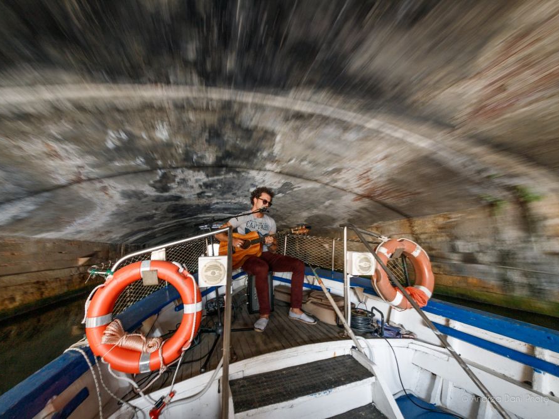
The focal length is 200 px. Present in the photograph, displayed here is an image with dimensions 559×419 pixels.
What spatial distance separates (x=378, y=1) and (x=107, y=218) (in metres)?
5.00

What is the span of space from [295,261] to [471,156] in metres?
2.36

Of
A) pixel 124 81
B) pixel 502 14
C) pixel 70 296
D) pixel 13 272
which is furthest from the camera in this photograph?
pixel 70 296

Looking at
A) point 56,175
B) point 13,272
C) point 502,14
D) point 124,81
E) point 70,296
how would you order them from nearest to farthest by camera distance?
point 502,14 < point 124,81 < point 56,175 < point 13,272 < point 70,296

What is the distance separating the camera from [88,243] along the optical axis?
4.46 meters

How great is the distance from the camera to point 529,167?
2.42 meters

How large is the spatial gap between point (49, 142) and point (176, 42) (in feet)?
5.92

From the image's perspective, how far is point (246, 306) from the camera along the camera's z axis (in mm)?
3132

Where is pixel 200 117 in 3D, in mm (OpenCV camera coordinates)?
(-834, -953, 2015)

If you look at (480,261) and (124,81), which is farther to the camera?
(480,261)

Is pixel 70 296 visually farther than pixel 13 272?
Yes

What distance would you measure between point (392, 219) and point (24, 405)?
518 centimetres

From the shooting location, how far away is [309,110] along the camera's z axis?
6.60 ft

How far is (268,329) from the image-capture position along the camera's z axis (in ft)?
7.54

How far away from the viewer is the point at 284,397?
56.7 inches

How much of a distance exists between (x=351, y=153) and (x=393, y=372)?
8.19 feet

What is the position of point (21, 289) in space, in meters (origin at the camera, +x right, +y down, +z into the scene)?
(-4.81, 1.49, 3.40)

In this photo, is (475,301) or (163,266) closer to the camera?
(163,266)

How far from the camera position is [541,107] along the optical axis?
1.73m

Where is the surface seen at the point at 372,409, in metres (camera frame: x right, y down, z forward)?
(0.73, 1.59, 1.63)

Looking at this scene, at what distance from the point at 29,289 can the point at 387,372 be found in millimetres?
6053

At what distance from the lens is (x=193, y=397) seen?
146cm

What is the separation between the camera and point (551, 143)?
81.5 inches
